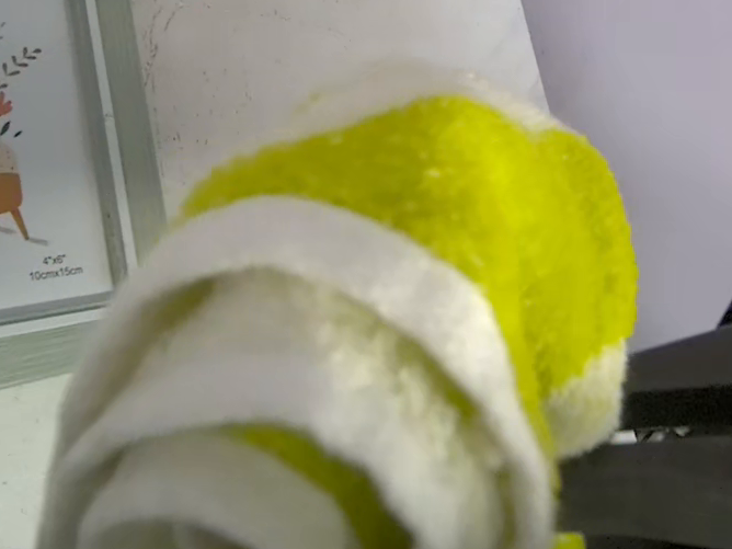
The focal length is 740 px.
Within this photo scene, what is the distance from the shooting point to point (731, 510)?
11.8 centimetres

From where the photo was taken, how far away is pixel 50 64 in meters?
0.33

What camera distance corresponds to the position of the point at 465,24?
615 millimetres

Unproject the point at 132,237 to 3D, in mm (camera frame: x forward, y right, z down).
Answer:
(339, -103, -18)

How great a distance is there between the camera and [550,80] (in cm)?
76.7

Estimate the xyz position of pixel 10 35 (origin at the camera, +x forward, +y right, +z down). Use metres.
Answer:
(0.316, -0.150, -0.096)

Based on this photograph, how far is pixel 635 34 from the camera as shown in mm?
704

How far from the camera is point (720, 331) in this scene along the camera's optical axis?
5.89 inches

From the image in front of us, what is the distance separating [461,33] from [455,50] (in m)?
0.02

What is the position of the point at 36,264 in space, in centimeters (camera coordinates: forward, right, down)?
(31.2, -13.2, -0.6)

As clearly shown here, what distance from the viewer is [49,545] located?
0.09 meters

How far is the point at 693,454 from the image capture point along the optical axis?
0.404ft

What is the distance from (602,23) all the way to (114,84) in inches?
21.48

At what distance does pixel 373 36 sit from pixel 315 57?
6.9 cm

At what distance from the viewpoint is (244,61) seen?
0.42 metres

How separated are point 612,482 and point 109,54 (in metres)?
0.30
